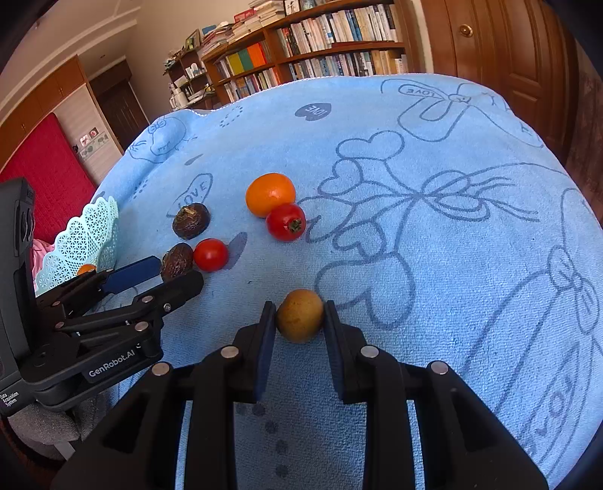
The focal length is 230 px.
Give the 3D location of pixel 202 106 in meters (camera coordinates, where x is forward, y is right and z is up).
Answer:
(1.629, -0.840, 1.237)

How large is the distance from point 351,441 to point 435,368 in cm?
5.9

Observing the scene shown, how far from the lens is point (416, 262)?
0.13 metres

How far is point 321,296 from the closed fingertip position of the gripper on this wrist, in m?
0.02

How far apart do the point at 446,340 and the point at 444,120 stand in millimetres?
261

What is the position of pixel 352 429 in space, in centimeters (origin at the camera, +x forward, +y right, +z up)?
(8.4, 2.5, -8.7)

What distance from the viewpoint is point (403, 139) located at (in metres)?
0.21

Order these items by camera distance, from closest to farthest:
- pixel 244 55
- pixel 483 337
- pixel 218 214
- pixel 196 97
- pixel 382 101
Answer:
1. pixel 483 337
2. pixel 218 214
3. pixel 382 101
4. pixel 244 55
5. pixel 196 97

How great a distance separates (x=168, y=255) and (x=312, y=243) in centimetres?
11.3

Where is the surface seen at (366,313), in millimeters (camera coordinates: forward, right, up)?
(122, 38, -36)

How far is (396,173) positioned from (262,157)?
16.2 centimetres

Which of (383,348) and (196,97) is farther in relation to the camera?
(196,97)

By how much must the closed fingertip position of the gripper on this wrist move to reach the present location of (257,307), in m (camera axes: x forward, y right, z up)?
(0.015, -0.028, -0.002)

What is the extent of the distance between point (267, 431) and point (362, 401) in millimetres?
66

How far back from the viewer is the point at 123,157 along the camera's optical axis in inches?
14.08

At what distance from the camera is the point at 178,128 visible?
426mm

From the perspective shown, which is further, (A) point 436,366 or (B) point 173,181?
(B) point 173,181

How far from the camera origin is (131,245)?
0.24 meters

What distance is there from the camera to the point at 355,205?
0.18m

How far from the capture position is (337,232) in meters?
0.16

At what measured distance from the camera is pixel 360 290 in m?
0.13

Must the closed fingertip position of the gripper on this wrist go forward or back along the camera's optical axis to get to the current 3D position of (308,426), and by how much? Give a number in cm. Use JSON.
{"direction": "back", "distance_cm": 3.8}

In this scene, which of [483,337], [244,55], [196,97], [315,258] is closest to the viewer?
[483,337]

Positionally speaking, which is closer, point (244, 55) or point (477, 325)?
point (477, 325)

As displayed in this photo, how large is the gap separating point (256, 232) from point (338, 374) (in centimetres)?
13.9

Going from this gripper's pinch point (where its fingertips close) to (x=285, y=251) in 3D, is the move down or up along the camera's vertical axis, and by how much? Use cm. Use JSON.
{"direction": "up", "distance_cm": 3.4}

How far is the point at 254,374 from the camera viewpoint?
68 millimetres
